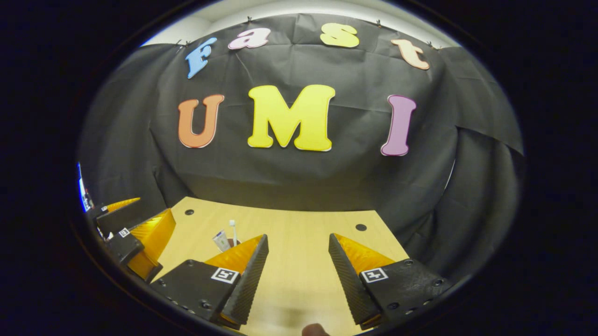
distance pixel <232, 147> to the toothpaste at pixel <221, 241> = 18.5in
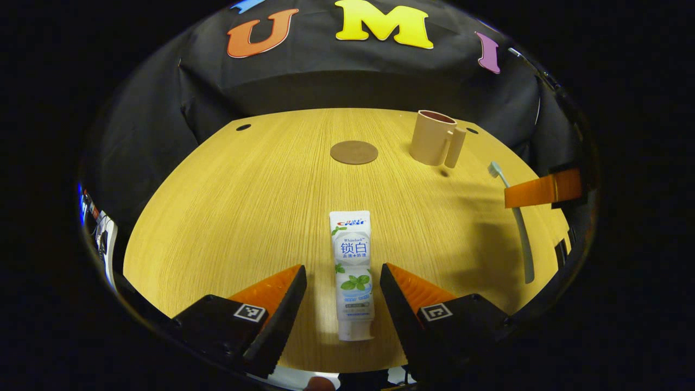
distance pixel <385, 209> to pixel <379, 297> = 4.8in
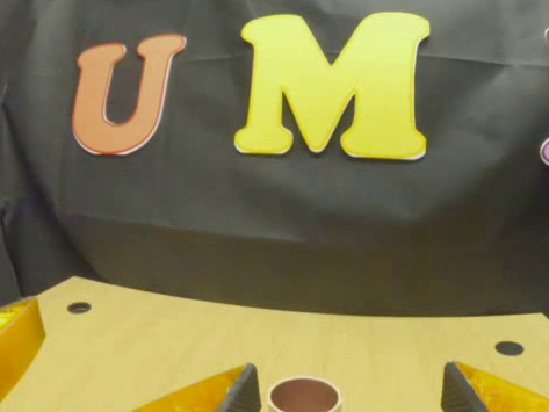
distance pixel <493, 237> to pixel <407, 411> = 15.5in
